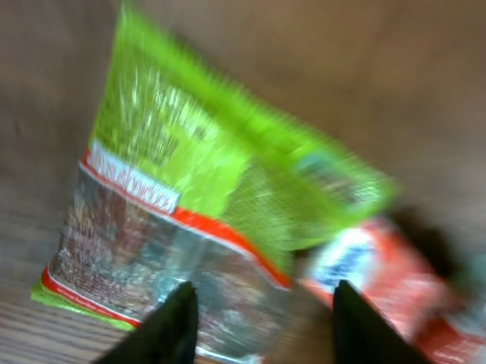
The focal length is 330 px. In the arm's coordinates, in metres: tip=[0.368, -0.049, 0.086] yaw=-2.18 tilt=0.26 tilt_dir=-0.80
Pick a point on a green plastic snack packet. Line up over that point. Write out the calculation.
Green plastic snack packet: at (218, 187)
Going straight down, the gripper lands at: (259, 238)
Offset right in the picture ≈ -0.018 m
Offset up in the picture ≈ 0.022 m
Picture right, in the arm's axes = (cos(yaw), sin(yaw)) = (cos(-2.18), sin(-2.18)) = (-0.572, -0.820)
Picture up, in the arm's axes = (-sin(yaw), cos(yaw)) = (0.820, -0.572)
Move = offset right · picture right + offset up · picture up = -0.018 · (-0.572, -0.820) + 0.022 · (0.820, -0.572) = (0.028, 0.002) m
Target = tip + move = (0.368, -0.049) + (0.028, 0.002) = (0.396, -0.047) m
Distance to move = √(0.028² + 0.002²) = 0.028 m
Already lined up (within 0.02 m)? 0.028 ≥ 0.02, so no
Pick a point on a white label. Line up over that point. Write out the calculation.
White label: at (120, 175)
Going straight down, the gripper lands at: (259, 238)
Offset right in the picture ≈ -0.062 m
Offset up in the picture ≈ 0.025 m
Picture right, in the arm's axes = (cos(yaw), sin(yaw)) = (cos(-2.18), sin(-2.18)) = (-0.572, -0.820)
Picture up, in the arm's axes = (-sin(yaw), cos(yaw)) = (0.820, -0.572)
Move = offset right · picture right + offset up · picture up = -0.062 · (-0.572, -0.820) + 0.025 · (0.820, -0.572) = (0.056, 0.037) m
Target = tip + move = (0.368, -0.049) + (0.056, 0.037) = (0.424, -0.012) m
Distance to move = √(0.056² + 0.037²) = 0.067 m
Already lined up (within 0.02 m)? 0.067 ≥ 0.02, so no
